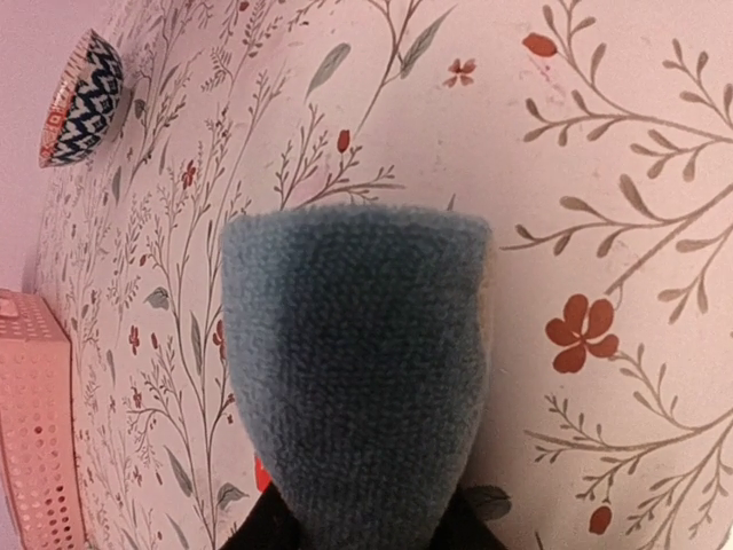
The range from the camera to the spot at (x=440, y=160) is 106 mm.
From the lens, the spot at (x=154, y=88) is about 230 mm away.
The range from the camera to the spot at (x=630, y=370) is 74 mm.
